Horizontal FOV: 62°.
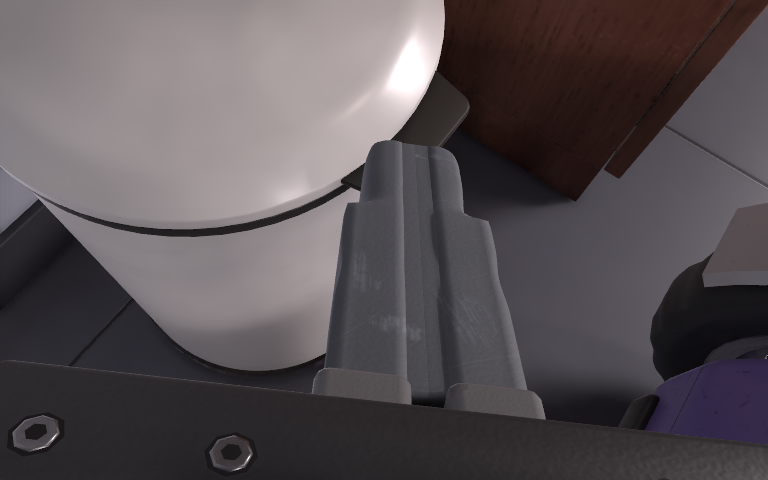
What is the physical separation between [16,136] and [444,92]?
0.192 metres

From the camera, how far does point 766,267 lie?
15.00 inches

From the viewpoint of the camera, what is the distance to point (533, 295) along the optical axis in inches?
25.80

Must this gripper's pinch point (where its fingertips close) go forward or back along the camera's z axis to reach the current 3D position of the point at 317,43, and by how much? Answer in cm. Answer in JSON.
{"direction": "forward", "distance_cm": 13.4}

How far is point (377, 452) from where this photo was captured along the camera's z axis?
63 millimetres

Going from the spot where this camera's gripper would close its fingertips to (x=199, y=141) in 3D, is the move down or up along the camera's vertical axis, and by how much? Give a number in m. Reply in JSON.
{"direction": "up", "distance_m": 0.031}

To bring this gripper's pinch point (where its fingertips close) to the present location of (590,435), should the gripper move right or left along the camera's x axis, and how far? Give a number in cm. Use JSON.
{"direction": "right", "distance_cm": 1.7}

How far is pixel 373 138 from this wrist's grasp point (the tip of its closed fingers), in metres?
0.145

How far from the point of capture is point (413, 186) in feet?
0.422

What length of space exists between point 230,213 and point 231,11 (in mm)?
89

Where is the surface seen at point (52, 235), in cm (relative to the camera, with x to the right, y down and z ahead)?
(-31.6, -0.4, 61.0)

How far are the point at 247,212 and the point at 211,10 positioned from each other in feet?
0.297

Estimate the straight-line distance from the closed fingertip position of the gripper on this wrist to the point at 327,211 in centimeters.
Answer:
16.9

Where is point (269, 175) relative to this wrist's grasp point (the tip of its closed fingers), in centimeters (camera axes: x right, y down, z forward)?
(-5.4, -1.7, 12.3)

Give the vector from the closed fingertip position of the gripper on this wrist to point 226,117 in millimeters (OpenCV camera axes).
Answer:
(-72, -42, 119)

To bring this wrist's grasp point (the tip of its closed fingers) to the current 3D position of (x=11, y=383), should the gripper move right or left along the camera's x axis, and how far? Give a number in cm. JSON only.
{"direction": "left", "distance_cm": 4.1}

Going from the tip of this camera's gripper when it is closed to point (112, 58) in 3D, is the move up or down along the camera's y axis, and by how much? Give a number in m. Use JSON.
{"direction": "up", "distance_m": 0.067}

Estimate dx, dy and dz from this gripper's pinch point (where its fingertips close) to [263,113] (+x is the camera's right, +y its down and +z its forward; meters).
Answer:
(-0.057, -0.044, 0.122)

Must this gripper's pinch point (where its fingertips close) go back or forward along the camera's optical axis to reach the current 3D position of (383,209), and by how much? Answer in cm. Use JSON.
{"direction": "back", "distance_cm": 3.5}

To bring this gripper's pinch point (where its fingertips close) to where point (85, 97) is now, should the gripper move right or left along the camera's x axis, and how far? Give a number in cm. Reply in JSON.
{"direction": "left", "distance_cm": 13.1}
